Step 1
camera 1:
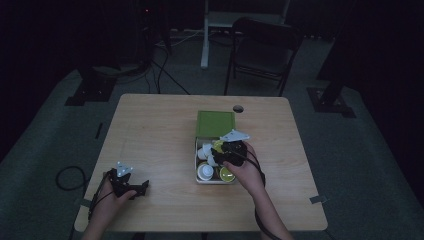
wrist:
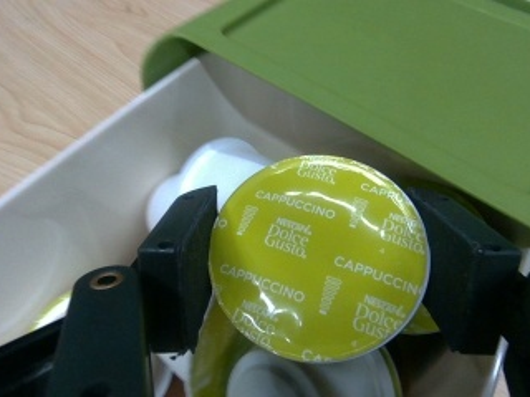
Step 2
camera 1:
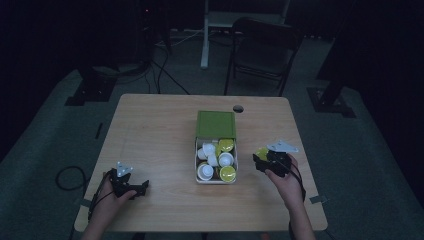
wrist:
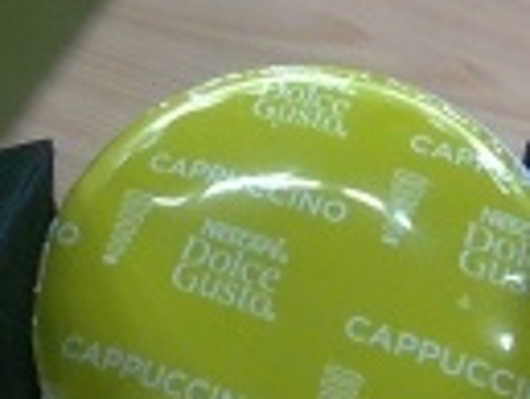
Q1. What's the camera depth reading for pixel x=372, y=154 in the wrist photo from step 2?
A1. It's roughly 3.5 inches from the lens.

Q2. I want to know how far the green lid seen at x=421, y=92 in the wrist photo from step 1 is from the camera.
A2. Estimated at 4.8 inches.

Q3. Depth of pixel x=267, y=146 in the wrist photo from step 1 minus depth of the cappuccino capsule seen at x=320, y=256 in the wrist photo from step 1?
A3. Approximately 3.5 inches.

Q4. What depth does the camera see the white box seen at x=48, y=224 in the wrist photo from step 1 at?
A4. The white box seen at x=48, y=224 in the wrist photo from step 1 sits about 4.8 inches away.

